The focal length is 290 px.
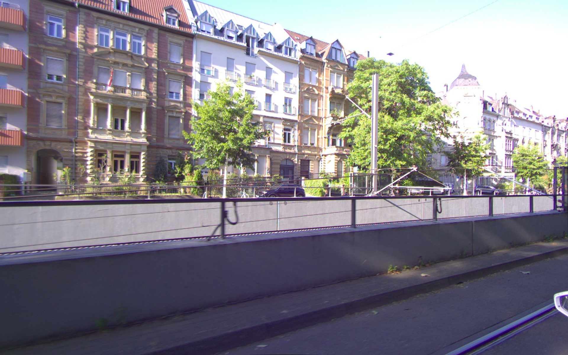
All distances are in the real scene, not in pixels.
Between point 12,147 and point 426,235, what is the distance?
29.1 m

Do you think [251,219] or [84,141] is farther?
[84,141]

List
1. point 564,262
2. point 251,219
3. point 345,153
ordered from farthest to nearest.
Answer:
point 345,153, point 251,219, point 564,262

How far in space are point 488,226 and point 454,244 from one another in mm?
1232

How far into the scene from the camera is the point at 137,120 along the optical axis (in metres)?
26.5

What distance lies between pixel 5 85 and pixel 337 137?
1348 inches

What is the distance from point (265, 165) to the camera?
31133mm

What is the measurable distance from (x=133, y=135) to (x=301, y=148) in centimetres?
1850

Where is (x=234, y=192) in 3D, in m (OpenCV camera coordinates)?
(-4.60, 1.07, 26.05)

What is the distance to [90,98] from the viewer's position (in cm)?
2316

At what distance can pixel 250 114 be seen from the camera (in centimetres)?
1928

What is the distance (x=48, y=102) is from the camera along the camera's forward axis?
23.4 metres

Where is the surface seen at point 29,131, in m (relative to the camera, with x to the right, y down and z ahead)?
(-20.00, -3.59, 22.70)

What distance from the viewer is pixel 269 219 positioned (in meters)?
12.4

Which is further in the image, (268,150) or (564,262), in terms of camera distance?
(268,150)

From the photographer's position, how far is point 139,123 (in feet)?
86.7

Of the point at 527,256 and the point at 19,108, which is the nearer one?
the point at 527,256

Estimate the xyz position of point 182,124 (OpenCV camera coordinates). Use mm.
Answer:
(-10124, -5171, 28570)

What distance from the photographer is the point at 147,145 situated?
87.8ft

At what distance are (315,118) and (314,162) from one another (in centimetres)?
535

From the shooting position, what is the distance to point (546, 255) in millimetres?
6084

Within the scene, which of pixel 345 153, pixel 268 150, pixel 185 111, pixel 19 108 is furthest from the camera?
pixel 345 153

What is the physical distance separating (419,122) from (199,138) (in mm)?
23519
